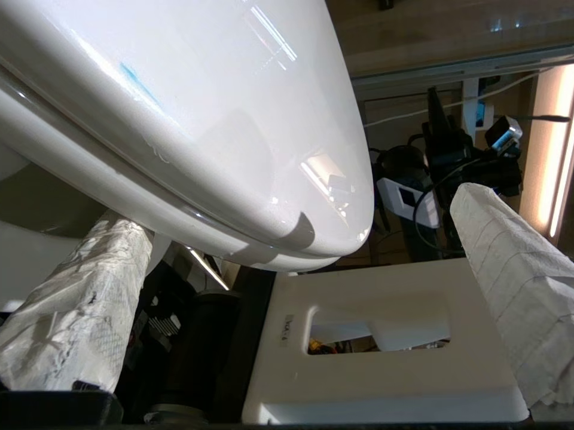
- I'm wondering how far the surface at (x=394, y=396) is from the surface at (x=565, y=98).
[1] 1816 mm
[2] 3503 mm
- 1
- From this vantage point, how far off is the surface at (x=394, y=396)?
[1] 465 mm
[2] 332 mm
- 2
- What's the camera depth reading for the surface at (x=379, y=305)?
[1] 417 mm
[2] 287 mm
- 1
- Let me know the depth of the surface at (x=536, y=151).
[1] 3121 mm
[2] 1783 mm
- 2
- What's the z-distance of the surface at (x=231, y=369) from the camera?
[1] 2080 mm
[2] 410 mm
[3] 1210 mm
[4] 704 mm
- 2
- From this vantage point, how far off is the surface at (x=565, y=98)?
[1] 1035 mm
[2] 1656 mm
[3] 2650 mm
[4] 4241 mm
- 2
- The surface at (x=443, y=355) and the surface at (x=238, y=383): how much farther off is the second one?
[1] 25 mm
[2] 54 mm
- 2
